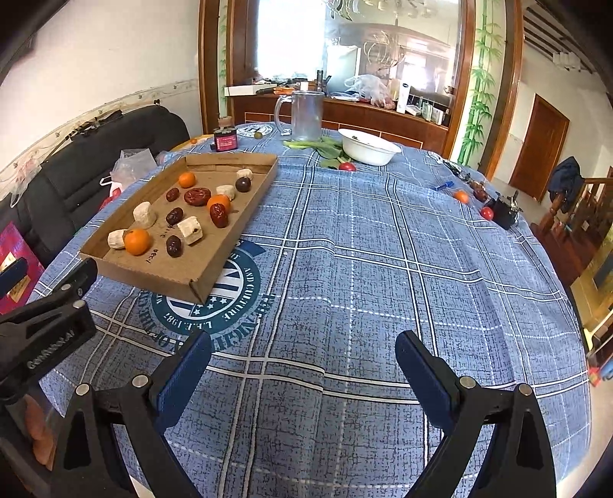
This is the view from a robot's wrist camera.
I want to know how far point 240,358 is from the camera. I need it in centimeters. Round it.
Roughly 17 centimeters.
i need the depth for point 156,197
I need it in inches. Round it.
Maybe 14 inches.
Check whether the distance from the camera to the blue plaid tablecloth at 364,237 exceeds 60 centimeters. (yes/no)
No
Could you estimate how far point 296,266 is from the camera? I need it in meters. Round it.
Somewhere near 0.25 meters.
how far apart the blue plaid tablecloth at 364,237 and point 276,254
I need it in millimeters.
About 116 millimeters.
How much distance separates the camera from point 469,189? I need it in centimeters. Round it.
I'd estimate 46 centimeters.
